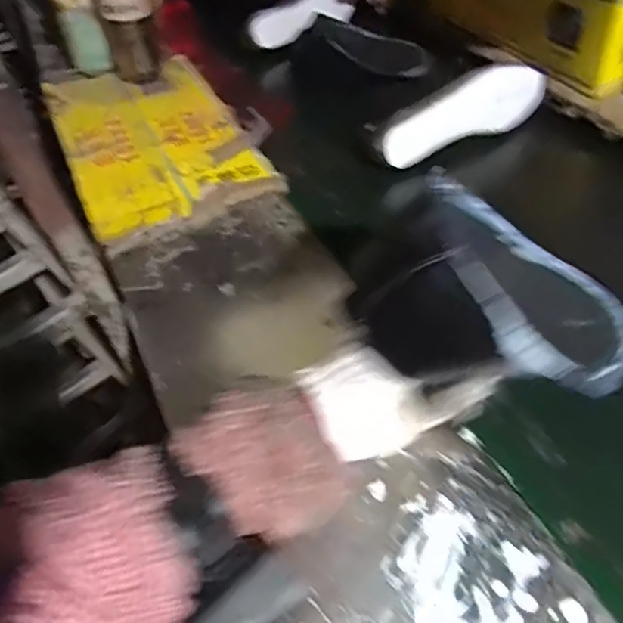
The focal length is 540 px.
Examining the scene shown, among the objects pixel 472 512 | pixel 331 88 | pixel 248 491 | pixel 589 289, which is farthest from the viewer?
pixel 331 88

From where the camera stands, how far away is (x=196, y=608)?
301mm

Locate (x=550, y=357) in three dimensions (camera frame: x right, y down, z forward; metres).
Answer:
(0.137, 0.026, 0.312)

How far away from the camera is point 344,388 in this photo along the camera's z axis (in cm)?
35.3

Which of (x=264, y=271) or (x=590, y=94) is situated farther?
(x=590, y=94)

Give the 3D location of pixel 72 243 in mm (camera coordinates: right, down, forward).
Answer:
(-218, -62, 498)

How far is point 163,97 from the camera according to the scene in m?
0.859

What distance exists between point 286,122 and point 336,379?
30.07 inches

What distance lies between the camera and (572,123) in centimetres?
80.5

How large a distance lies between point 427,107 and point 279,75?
0.377m

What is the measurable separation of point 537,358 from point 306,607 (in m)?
0.220

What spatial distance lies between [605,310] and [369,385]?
0.245 meters

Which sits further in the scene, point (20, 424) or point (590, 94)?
point (590, 94)

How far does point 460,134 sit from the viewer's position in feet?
2.409

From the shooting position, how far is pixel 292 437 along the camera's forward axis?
32.2 cm

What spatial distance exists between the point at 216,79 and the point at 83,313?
64.1cm

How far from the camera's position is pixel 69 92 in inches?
33.84

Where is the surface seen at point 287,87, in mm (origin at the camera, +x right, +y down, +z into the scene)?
(-43, -406, 985)

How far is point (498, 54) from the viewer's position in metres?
0.874

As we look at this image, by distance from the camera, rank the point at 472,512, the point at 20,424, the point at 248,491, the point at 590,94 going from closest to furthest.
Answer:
1. the point at 248,491
2. the point at 472,512
3. the point at 20,424
4. the point at 590,94

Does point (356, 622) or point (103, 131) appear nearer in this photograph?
point (356, 622)

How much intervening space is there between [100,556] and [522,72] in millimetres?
775

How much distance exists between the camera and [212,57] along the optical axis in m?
1.020
